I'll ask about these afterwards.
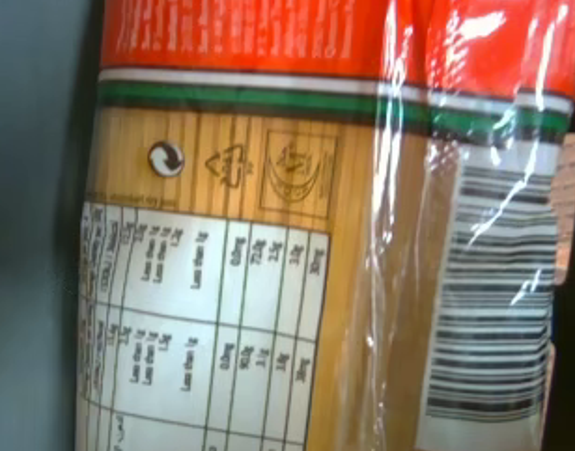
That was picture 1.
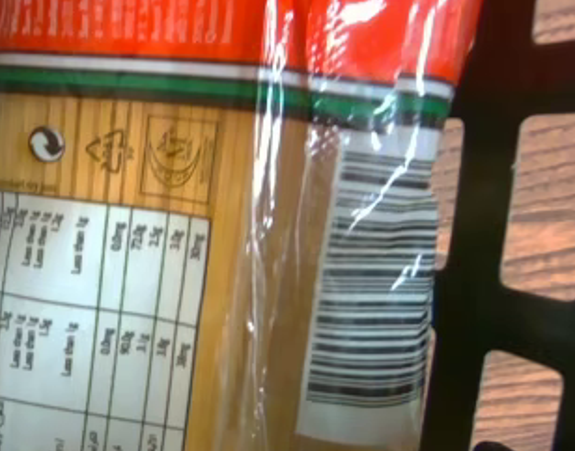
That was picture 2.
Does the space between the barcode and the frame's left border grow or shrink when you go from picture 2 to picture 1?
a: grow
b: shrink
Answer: a
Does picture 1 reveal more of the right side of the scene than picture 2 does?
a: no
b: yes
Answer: a
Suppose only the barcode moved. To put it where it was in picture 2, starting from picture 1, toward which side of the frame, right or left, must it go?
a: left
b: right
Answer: a
